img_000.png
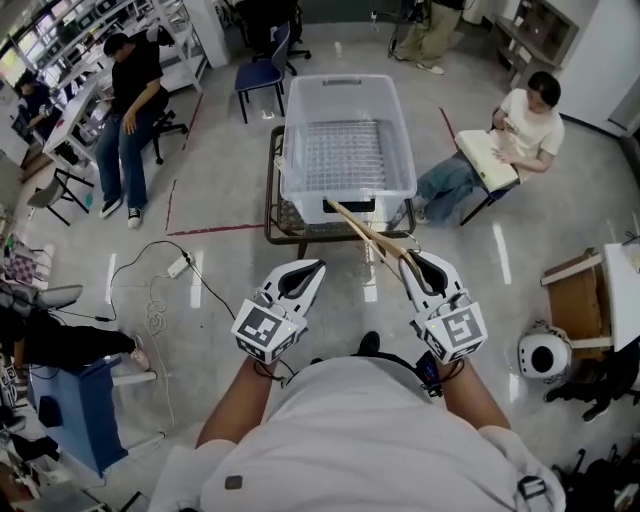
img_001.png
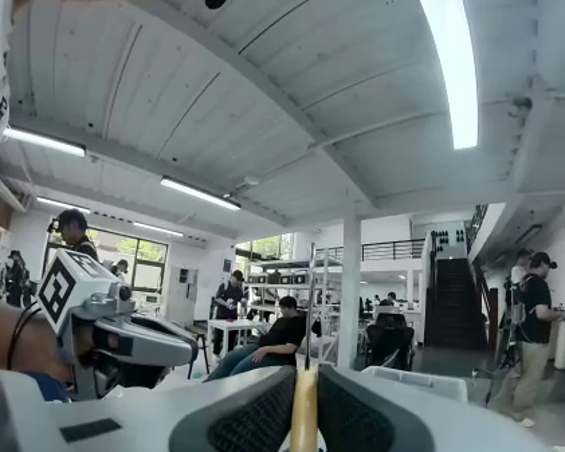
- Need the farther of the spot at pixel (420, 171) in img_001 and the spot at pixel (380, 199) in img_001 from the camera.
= spot at pixel (380, 199) in img_001
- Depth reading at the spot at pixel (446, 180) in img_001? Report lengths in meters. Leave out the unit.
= 2.24
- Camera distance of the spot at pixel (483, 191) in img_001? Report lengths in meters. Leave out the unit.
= 1.96
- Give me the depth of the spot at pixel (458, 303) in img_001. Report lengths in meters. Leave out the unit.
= 3.79
